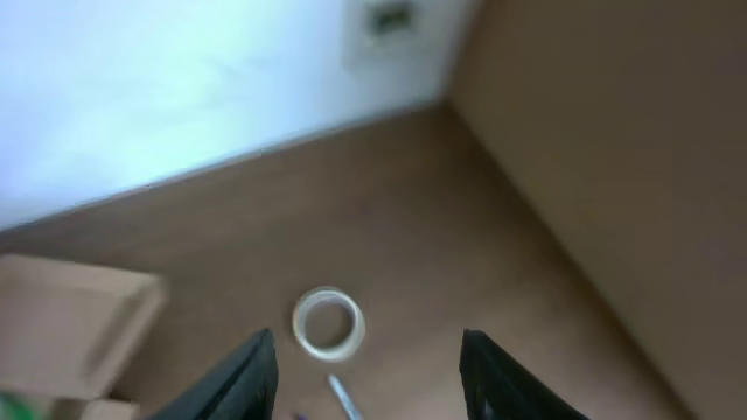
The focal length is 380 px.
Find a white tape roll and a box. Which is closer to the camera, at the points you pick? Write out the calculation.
White tape roll: pixel (328, 322), depth ≈ 54.7 cm
Box: pixel (69, 330), depth ≈ 43.8 cm
Comparison: 43.8 < 54.7
Answer: box
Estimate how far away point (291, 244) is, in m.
0.601
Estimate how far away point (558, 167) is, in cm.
61.2
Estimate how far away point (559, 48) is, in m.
0.541
